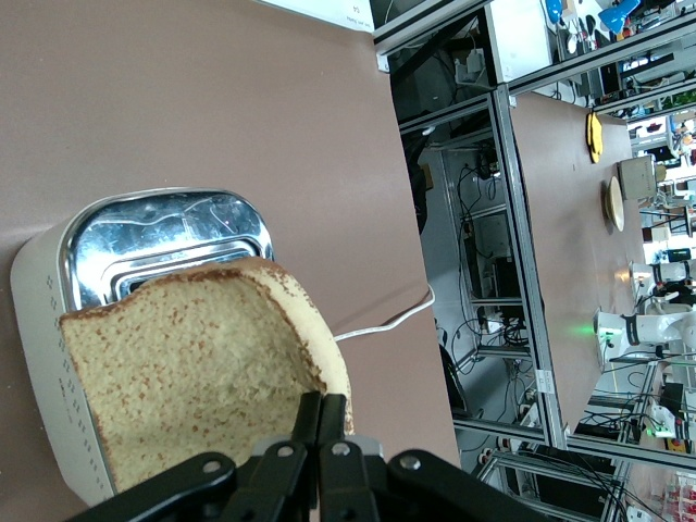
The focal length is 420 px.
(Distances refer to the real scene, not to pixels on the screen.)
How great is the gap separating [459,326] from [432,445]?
1.485m

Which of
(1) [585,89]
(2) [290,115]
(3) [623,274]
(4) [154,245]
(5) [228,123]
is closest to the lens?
(4) [154,245]

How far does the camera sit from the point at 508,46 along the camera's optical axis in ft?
4.333

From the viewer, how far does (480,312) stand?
7.805 ft

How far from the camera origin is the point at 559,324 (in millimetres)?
1409

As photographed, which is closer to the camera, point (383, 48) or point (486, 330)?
point (383, 48)

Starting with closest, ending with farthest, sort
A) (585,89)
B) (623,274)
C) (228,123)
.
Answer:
(228,123), (585,89), (623,274)

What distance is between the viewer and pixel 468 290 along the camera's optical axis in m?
2.321

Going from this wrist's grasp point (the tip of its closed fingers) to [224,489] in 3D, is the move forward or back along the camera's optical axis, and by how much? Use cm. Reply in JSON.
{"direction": "back", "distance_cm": 5.8}

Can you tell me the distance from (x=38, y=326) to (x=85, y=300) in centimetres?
9.0

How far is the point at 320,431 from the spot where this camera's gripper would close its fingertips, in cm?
3.4

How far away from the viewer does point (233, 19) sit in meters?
0.548

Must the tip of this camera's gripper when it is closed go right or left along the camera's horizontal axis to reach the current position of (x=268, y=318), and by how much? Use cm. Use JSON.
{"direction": "left", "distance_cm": 2.3}

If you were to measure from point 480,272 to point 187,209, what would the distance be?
227.5 cm

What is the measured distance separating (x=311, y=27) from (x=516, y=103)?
86.7 centimetres

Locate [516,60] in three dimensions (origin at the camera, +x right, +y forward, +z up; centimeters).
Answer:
(53.7, 135.5, 65.8)

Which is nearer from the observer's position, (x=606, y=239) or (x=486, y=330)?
(x=606, y=239)

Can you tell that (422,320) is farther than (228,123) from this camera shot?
Yes

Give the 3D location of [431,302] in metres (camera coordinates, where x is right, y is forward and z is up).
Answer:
(0.153, 0.798, -0.076)

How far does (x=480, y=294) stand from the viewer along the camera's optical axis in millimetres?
2382

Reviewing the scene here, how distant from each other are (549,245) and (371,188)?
0.932 m

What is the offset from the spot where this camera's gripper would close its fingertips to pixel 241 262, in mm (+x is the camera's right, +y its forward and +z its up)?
(-37, 20, 60)

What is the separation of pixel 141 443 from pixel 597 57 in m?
1.317

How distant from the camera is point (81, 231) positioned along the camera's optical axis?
0.243 metres

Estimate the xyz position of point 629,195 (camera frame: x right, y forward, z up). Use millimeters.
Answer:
(1625, 2432, 395)

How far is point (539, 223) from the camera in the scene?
135.3cm

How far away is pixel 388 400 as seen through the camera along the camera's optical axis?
0.710 metres
